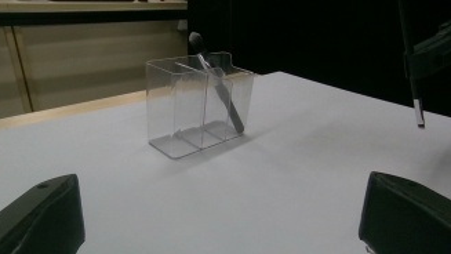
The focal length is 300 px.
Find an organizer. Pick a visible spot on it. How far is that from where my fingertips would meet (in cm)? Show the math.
Where the fingertips would meet: pixel (217, 186), depth: about 11.4 cm
Organizer: pixel (199, 95), depth: about 32.8 cm
Forward = object depth - fingertip depth = 32.8 - 11.4 = 21.4 cm
Right of the fingertips: about -0.2 cm
Down from the fingertips: about -8.4 cm
Total distance = sqrt(forward^2 + right^2 + down^2) = sqrt(21.4^2 + (-0.2)^2 + (-8.4)^2) = 23.0 cm
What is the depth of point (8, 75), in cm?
129.7
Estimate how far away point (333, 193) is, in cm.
30.9
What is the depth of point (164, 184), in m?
0.309
